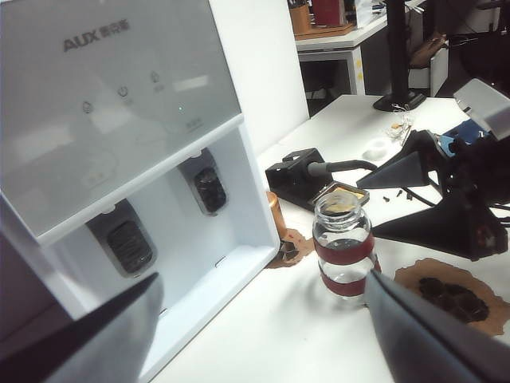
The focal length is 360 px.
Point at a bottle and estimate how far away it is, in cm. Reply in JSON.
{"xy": [343, 235], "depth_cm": 36.0}
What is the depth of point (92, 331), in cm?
7.4
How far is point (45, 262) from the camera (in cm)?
29.8
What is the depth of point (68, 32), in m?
0.265
